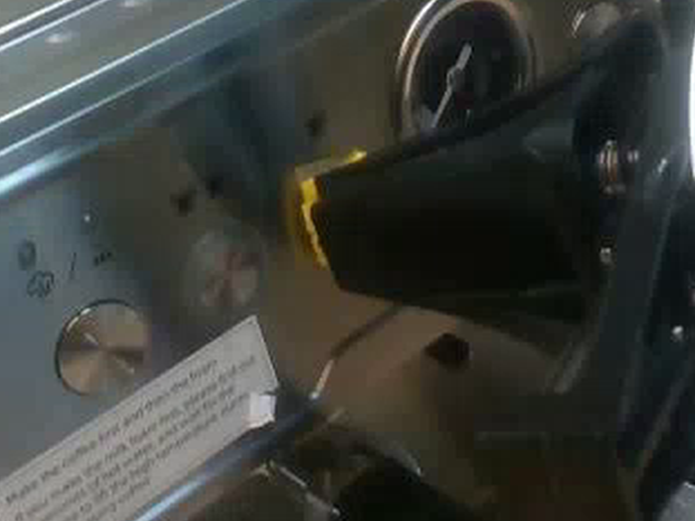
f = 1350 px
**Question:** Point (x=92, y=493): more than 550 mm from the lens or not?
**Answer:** Nope.

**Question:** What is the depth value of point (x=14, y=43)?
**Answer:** 257 mm.

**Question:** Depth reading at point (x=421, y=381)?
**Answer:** 389 mm.

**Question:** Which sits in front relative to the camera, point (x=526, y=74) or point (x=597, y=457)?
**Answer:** Point (x=597, y=457).

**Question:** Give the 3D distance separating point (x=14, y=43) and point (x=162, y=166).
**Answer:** 36 mm.

